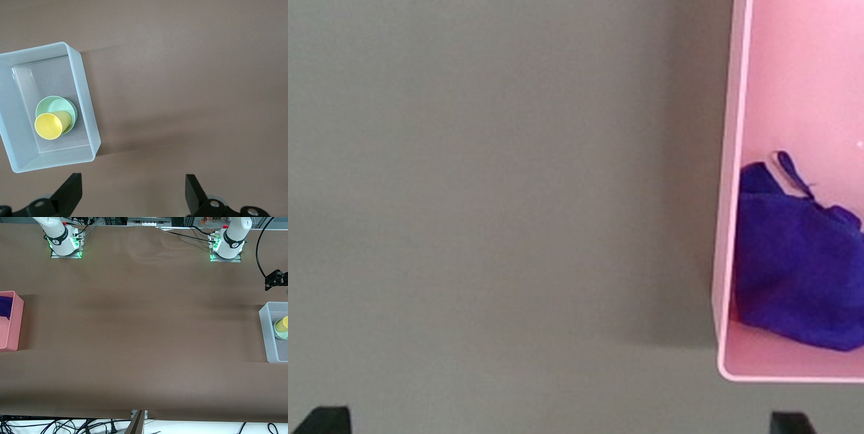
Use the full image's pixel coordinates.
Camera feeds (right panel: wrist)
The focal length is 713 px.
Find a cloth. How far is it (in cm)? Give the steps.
Position in the image: (822, 276)
Edges: (760, 329), (850, 212)
Size in pixels = sqrt((850 - 760)**2 + (329 - 212)**2) = 148 px
Physical size ~ 12.0 cm
Depth = focal length * physical size / size in pixels = 713 * 12.0 / 148 = 57.8 cm
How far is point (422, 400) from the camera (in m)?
0.645
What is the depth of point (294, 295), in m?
0.615
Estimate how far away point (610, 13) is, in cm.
55.8
